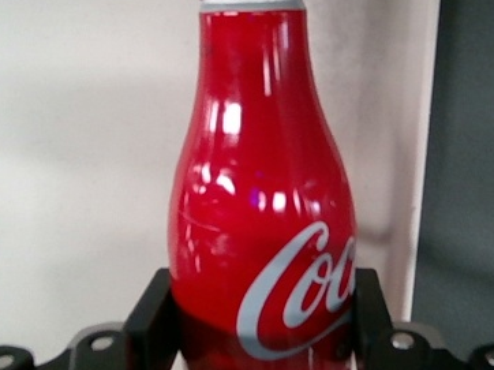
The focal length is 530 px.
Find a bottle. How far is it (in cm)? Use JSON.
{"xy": [261, 216], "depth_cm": 12.3}
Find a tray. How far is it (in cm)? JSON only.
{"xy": [23, 3], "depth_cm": 21.4}
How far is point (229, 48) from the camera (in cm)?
12.7
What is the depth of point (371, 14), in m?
0.190
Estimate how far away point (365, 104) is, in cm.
19.2
